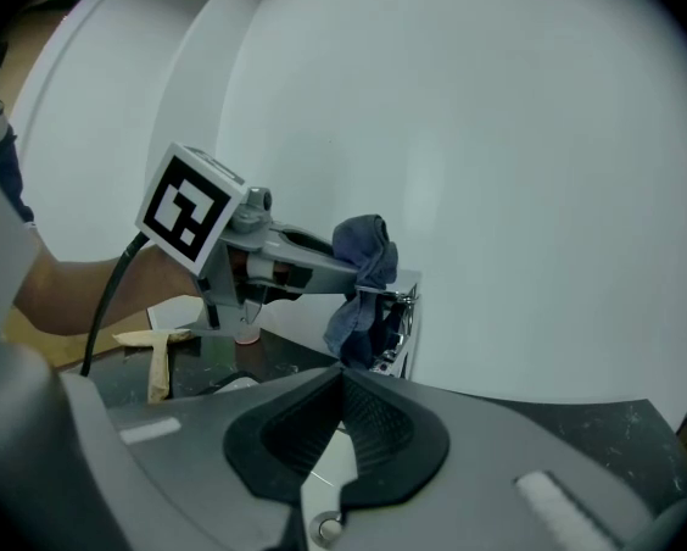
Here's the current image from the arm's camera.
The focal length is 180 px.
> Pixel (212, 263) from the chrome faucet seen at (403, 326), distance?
17.6 cm.
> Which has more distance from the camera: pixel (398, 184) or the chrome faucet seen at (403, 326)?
Pixel (398, 184).
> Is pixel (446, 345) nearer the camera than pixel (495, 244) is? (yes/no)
No.
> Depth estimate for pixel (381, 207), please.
25.0 cm.
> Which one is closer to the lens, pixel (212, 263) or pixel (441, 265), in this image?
Pixel (212, 263).
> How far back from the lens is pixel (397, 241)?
24.6 cm.
